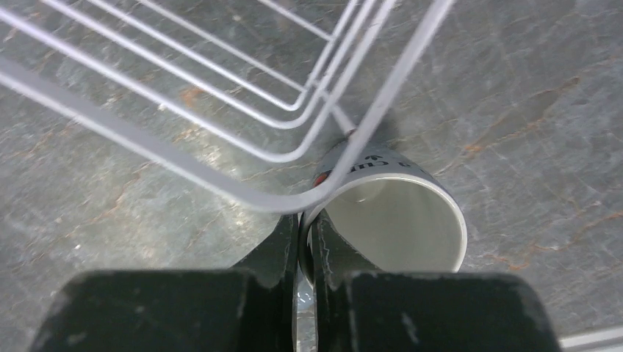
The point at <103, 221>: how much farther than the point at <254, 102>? approx. 3.4 cm
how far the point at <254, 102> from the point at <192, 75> approx. 4.0 cm
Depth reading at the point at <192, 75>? approx. 19.3 cm
